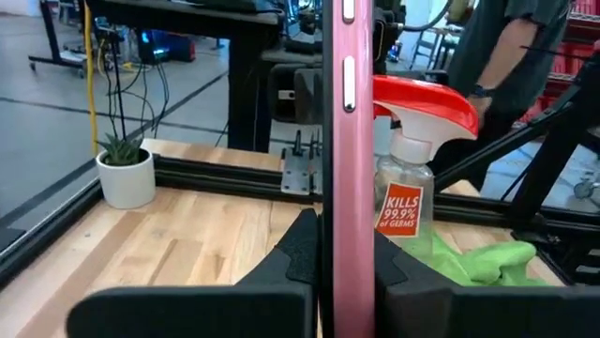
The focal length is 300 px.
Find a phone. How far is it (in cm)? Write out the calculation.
Pixel: (349, 278)
Opposite edges: (323, 168), (373, 168)
Size in the image = 373 − 323 = 50 px
Real size ≈ 1.0 cm
Distance = focal length × real size / size in the image = 300 × 1.0 / 50 = 6.0 cm
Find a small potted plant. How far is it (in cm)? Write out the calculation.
Pixel: (124, 162)
Opposite edges: (122, 138), (129, 209)
Size in the image = √((129 − 122)² + (209 − 138)²) = 71 px
Real size ≈ 10.7 cm
Distance = focal length × real size / size in the image = 300 × 10.7 / 71 = 45.2 cm
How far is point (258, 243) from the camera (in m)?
0.442
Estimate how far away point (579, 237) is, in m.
0.565
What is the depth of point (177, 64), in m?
4.440
